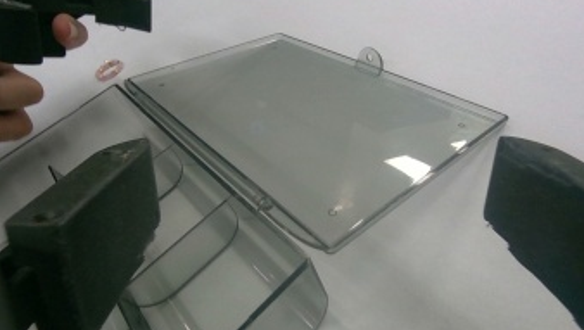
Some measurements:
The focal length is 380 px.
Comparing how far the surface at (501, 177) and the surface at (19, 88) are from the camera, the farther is the surface at (19, 88).
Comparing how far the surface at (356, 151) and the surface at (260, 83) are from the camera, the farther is the surface at (260, 83).
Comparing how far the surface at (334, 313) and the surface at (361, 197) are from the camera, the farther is the surface at (361, 197).
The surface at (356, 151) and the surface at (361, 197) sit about 3.1 centimetres from each other.
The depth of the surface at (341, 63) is 25.5 centimetres.
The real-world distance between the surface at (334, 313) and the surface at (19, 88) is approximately 21.0 centimetres.
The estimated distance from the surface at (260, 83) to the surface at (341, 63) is 5.8 centimetres.
